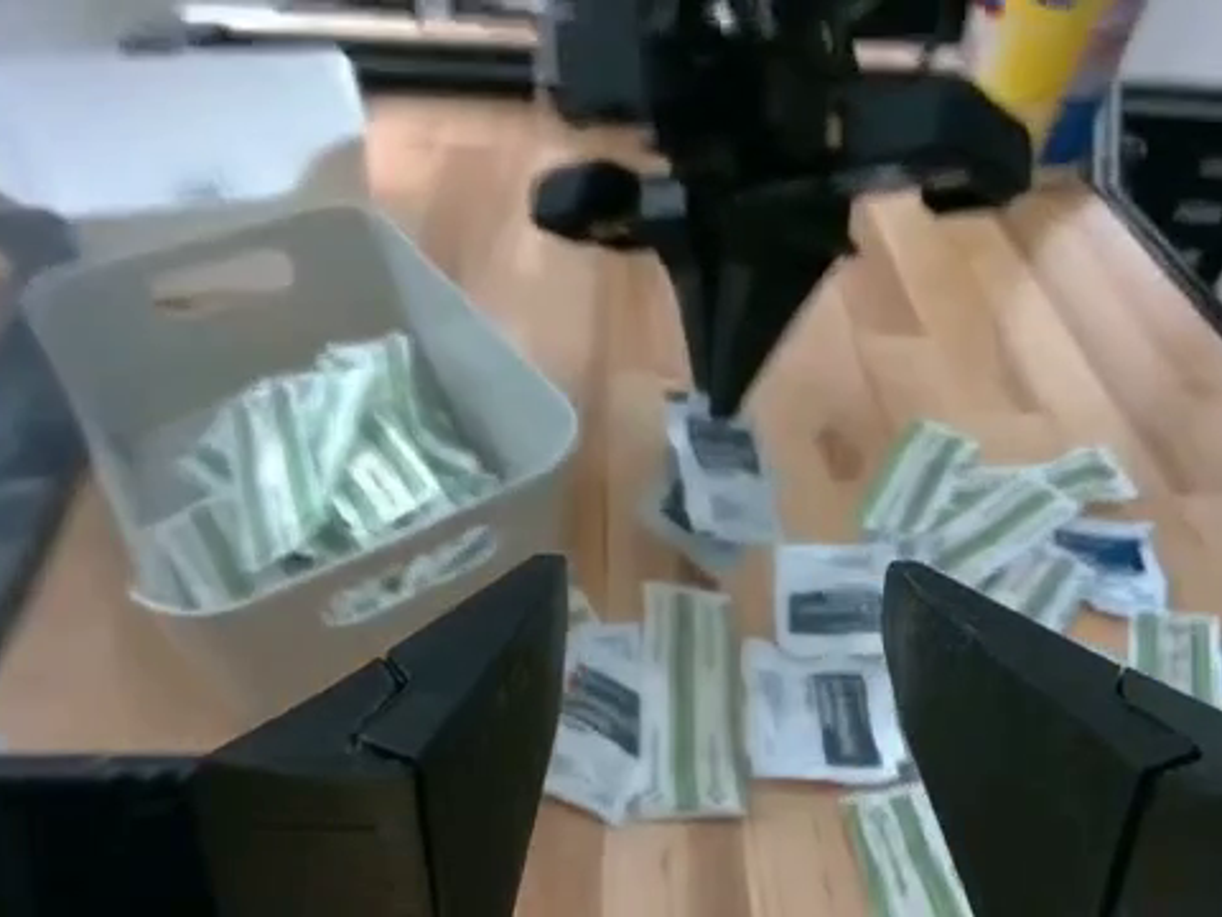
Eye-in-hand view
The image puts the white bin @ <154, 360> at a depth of 0.351 m.
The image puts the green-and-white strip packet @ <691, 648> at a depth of 0.303 m.
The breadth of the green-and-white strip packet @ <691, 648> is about 0.032 m.
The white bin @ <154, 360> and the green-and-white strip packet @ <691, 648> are 0.259 m apart.
